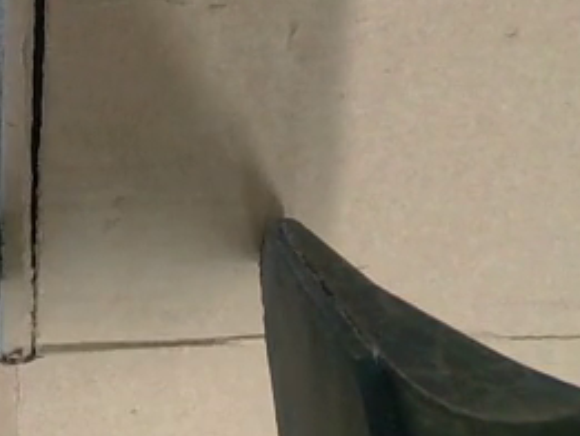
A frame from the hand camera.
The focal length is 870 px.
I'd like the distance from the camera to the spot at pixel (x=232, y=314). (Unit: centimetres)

17.9 cm

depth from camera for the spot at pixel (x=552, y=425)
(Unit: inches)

1.9 in

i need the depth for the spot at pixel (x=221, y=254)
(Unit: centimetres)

17.4 cm

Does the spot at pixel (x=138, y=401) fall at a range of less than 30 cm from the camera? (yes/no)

Yes

